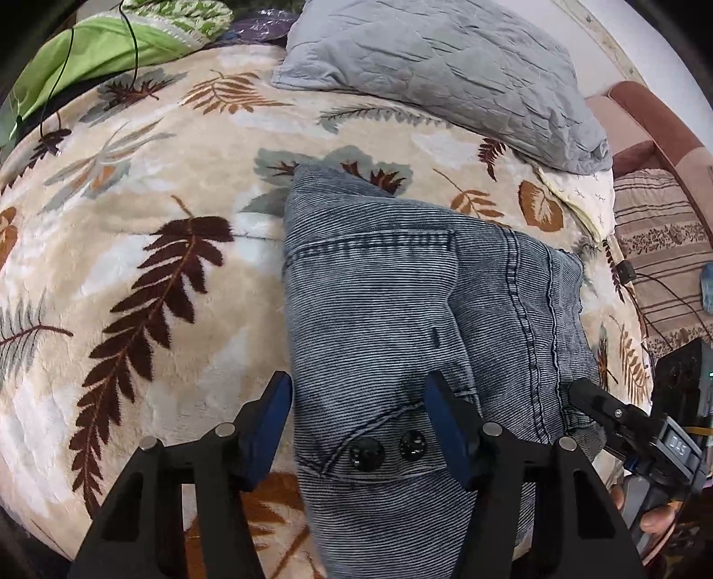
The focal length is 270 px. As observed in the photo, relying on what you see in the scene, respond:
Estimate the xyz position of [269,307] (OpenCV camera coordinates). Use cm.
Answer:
(-4.9, 0.1, 15.4)

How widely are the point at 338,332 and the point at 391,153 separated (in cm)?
23.6

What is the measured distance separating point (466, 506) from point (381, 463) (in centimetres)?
4.5

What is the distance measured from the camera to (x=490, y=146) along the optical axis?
36.1 cm

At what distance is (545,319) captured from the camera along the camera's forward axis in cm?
14.4

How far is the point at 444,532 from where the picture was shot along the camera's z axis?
0.082 metres

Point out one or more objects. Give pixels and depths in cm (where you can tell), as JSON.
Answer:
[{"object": "pants", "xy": [391, 320], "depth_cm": 11.9}, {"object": "green cloth", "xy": [98, 54]}, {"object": "grey pillow", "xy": [445, 67]}]

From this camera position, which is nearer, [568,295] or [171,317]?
[171,317]

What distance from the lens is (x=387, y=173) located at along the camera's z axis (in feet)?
0.805

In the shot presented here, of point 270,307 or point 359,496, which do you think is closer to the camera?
point 359,496

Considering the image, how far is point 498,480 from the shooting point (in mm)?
52

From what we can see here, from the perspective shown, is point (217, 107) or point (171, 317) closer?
point (171, 317)

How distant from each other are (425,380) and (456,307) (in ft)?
0.143

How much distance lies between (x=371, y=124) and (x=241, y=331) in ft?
0.947

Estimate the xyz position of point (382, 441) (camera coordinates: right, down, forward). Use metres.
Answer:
(0.011, 0.054, 0.100)

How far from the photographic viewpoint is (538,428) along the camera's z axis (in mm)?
114

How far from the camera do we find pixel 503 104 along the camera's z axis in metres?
0.293

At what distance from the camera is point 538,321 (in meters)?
0.140
